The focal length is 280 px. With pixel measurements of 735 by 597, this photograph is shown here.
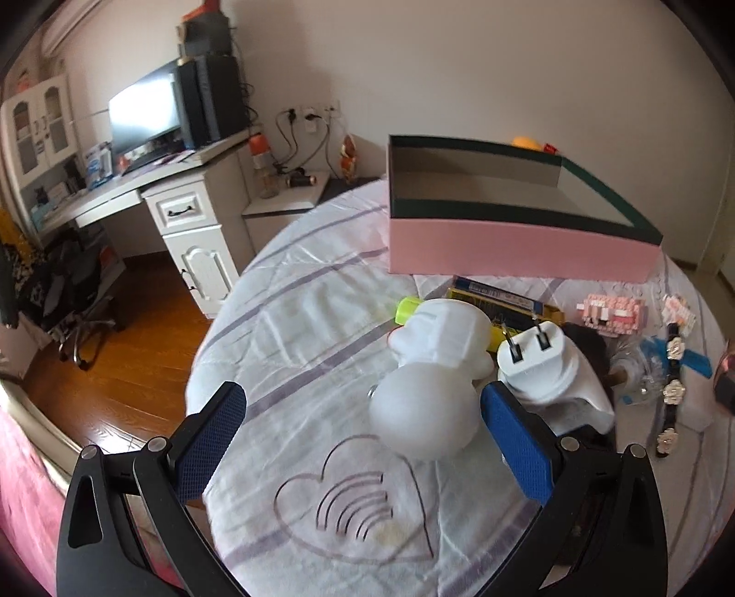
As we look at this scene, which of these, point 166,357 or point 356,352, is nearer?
point 356,352

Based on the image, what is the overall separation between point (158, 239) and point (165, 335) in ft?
2.60

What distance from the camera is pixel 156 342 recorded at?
109.3 cm

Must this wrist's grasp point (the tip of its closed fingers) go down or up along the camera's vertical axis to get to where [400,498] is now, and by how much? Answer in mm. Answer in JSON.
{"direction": "down", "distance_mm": 47}

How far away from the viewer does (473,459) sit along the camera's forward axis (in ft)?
0.35

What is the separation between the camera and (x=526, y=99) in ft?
2.86

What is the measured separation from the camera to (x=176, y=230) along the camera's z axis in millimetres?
844

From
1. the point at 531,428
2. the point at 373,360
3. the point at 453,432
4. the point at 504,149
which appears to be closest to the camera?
the point at 531,428

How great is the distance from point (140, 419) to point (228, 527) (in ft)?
3.79

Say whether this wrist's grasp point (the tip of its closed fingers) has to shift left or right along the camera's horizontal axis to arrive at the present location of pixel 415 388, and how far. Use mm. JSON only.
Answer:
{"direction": "right", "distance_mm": 20}

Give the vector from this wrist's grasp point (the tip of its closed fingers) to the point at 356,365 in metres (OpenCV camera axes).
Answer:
(-0.002, -0.001, 0.017)

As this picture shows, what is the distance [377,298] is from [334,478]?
0.12 m

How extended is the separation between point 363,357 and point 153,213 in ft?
3.40

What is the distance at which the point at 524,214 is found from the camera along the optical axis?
0.16 m

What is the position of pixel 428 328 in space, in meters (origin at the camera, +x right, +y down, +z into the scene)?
(0.029, 0.011, 0.116)

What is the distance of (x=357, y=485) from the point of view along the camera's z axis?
0.10m

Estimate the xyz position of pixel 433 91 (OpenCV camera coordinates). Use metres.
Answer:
(0.311, -0.891, 0.925)

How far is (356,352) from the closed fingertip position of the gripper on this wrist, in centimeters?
2.5

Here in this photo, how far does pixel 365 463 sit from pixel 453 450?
1.51 inches

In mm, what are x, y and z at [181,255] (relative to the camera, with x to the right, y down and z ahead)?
(-685, -179, 922)

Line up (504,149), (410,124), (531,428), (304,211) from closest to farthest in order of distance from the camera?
(531,428) → (504,149) → (304,211) → (410,124)

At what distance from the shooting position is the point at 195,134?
775 mm

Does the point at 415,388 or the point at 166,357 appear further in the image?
the point at 166,357

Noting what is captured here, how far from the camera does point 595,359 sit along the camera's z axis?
0.402 feet

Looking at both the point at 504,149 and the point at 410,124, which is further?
the point at 410,124

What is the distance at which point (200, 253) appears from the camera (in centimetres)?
92.0

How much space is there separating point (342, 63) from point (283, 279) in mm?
1171
